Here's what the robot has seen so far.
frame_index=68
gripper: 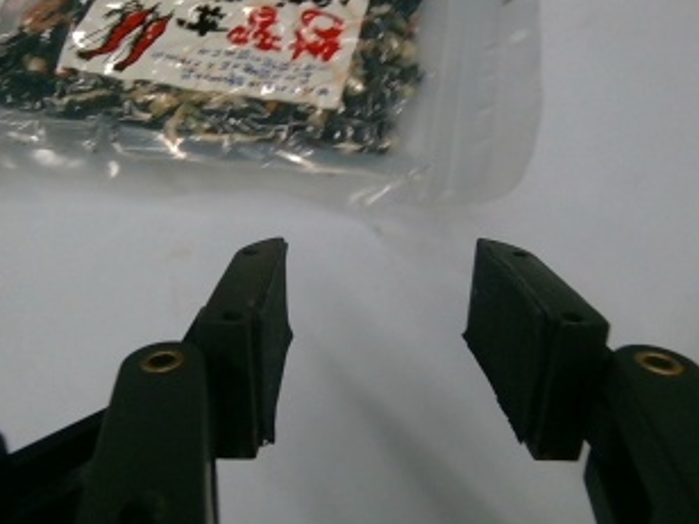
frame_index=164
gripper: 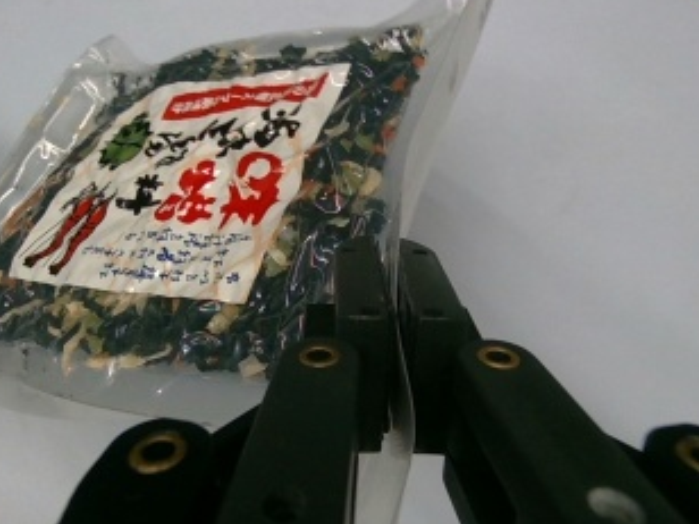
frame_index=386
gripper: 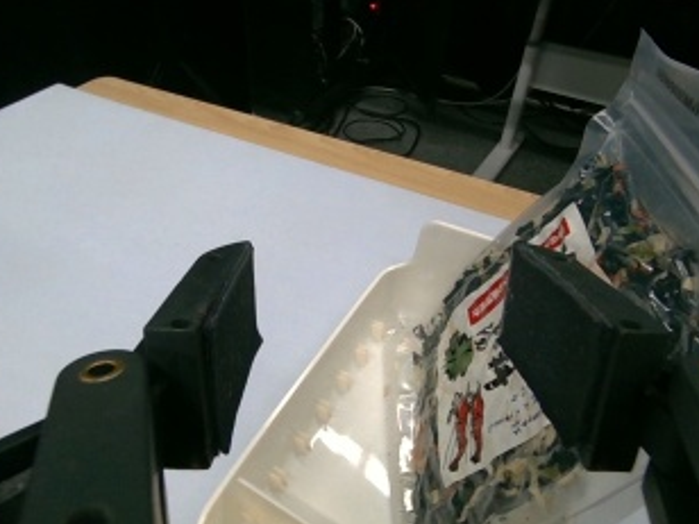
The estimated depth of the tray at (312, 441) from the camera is 12 inches.
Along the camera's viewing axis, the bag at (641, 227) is 8 inches out.
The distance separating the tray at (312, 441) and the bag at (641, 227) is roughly 8 inches.
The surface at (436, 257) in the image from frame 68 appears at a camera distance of 7 inches.
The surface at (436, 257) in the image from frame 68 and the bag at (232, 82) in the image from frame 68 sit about 4 inches from each other.
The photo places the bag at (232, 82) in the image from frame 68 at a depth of 8 inches.
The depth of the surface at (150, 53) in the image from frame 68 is 8 inches.
